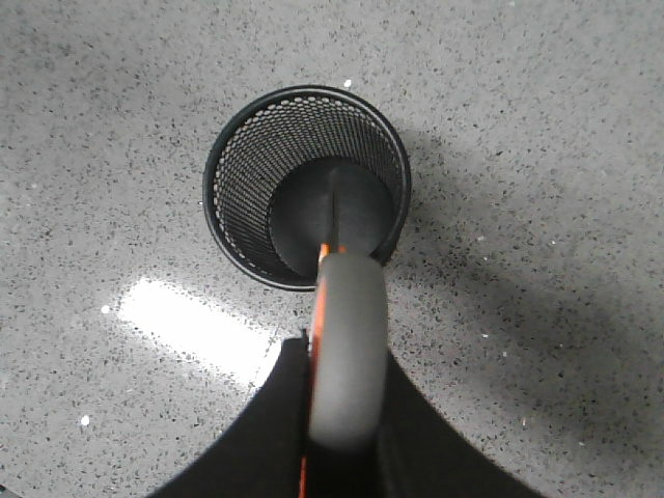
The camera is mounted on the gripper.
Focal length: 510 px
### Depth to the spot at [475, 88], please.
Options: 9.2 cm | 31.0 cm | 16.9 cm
31.0 cm

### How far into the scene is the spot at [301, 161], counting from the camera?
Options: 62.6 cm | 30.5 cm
30.5 cm

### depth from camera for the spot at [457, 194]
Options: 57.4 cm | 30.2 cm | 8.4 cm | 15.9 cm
30.2 cm

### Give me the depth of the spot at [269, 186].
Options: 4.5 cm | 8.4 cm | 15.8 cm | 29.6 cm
29.6 cm

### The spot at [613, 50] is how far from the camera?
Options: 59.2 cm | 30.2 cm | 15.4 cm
30.2 cm

